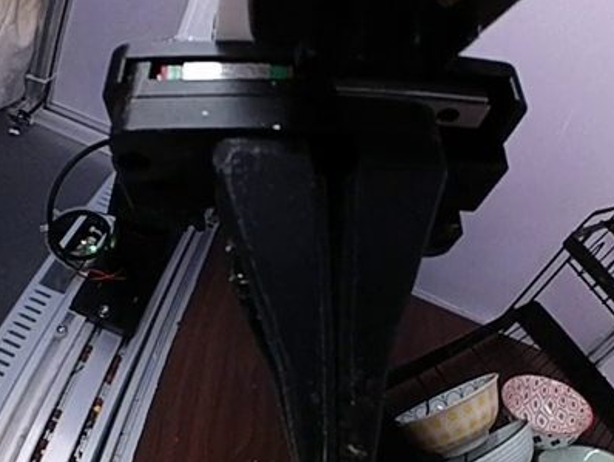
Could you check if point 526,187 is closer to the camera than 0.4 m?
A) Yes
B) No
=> B
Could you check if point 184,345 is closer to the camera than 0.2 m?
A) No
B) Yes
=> A
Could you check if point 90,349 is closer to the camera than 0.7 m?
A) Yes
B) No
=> A
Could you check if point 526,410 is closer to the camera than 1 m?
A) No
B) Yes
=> B
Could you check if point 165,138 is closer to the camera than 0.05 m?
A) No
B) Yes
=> A
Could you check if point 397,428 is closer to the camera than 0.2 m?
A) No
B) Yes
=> A
